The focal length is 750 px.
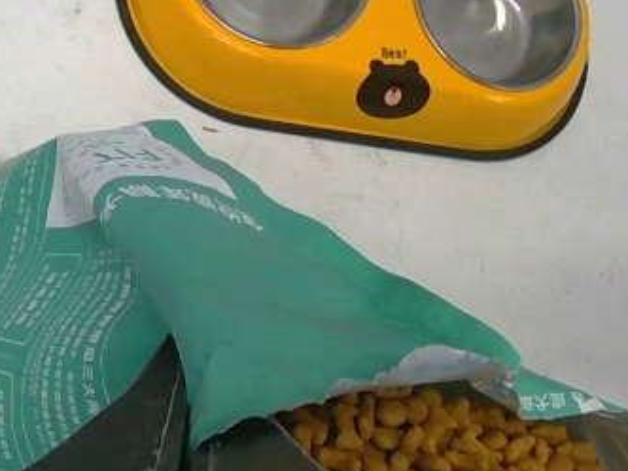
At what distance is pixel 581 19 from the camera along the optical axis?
1.943ft

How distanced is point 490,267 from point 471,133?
0.329 feet

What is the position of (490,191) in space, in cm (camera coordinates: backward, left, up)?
(-58.5, -13.3, 3.2)

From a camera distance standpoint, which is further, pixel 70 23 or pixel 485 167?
pixel 485 167

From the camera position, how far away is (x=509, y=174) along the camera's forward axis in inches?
23.39

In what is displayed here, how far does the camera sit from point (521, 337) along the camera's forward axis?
0.564 m

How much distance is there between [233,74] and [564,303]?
11.84 inches

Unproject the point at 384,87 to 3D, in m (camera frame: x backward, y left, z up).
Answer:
(-0.531, -0.048, 0.102)

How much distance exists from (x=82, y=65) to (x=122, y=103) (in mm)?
38

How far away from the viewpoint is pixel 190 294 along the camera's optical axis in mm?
118

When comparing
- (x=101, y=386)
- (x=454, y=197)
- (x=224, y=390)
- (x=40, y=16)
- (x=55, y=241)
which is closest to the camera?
(x=224, y=390)

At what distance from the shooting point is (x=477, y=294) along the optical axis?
22.08 inches

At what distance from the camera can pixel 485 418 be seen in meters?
0.167

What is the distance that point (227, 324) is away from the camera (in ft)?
0.370

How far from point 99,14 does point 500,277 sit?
0.348m

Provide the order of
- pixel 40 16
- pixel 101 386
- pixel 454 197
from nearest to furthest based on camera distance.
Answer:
1. pixel 101 386
2. pixel 40 16
3. pixel 454 197

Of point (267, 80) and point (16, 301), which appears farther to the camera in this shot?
point (267, 80)

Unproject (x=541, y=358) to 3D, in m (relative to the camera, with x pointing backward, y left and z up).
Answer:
(-0.566, -0.167, -0.091)

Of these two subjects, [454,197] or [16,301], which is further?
[454,197]

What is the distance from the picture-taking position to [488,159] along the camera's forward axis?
0.591 m

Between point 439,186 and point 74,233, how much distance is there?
1.449ft

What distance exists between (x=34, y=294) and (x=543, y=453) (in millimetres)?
117

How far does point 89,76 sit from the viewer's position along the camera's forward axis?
0.502m
